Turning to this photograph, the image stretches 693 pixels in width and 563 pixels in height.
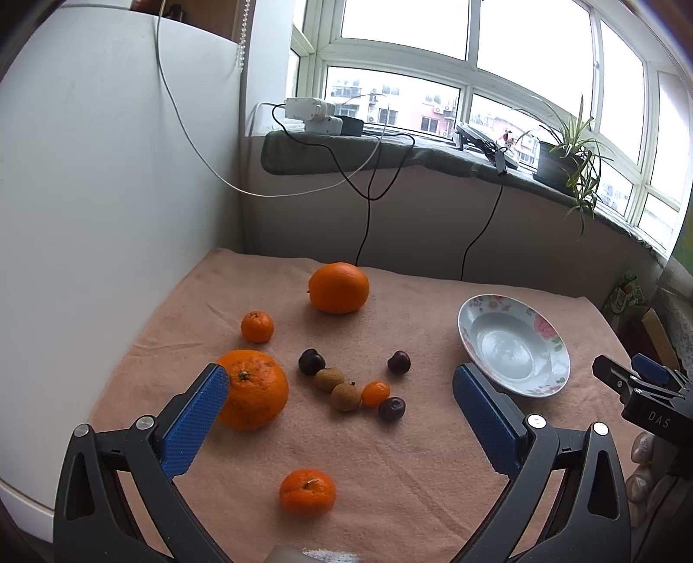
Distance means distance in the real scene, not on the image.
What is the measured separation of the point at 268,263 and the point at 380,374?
0.819 ft

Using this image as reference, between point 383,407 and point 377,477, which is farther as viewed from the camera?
point 383,407

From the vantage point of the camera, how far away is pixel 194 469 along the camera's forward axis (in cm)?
15.6

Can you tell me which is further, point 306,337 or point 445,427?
point 306,337

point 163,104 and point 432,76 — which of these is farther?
point 432,76

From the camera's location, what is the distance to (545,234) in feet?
1.616

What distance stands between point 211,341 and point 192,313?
0.193 ft

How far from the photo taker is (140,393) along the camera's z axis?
199 mm

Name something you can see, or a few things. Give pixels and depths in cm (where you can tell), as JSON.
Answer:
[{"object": "big orange", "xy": [339, 287], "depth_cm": 31.1}, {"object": "white panel", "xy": [108, 195]}, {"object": "small mandarin", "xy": [257, 326], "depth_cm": 27.4}, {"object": "kumquat", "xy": [375, 393], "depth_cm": 23.0}, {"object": "pink towel", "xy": [390, 467], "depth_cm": 18.3}]

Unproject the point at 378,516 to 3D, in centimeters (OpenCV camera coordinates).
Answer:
(2.9, 17.4, 14.6)

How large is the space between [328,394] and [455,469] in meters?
0.141

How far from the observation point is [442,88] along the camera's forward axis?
0.920 meters

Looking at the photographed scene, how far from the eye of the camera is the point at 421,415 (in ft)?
0.746

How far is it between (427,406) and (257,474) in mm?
170

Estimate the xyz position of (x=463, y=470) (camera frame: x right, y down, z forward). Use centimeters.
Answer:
(10.9, 16.2, 17.7)

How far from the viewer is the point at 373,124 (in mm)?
1080

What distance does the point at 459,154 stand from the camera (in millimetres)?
465

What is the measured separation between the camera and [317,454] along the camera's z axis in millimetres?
190
